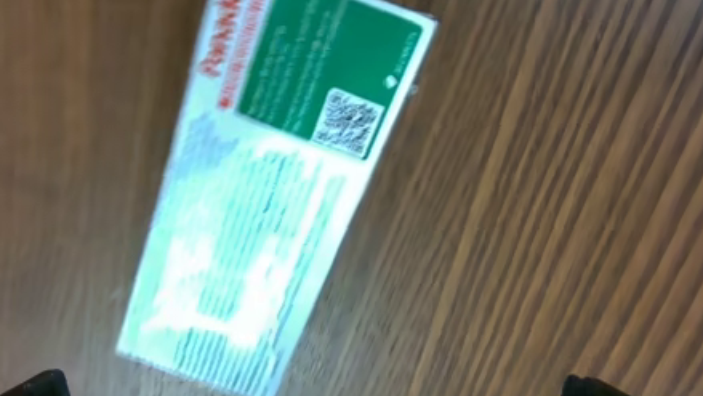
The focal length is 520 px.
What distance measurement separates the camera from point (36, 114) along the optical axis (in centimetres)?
15.8

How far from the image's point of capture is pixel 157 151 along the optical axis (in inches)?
6.26

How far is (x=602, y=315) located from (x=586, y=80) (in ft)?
0.244

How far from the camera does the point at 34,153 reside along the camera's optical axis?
0.162 m

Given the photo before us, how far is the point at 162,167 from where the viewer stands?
161mm

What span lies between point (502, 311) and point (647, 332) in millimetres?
46

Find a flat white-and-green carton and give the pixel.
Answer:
(277, 175)

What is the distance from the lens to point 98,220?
0.552 ft

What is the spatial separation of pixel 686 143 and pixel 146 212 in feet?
0.532

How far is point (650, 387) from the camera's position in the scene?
0.574 ft

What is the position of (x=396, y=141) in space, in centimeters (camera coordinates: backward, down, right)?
(-15.3, -1.6, 1.3)

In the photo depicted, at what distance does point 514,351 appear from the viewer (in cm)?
17.4

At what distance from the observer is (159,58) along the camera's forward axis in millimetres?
150

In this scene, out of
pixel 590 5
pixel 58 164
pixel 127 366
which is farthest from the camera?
pixel 127 366

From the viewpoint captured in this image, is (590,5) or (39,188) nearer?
(590,5)

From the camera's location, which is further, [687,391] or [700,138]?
[687,391]

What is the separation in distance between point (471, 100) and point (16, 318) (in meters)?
0.176

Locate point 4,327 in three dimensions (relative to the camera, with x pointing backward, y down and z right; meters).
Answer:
(-0.185, 0.048, -0.129)
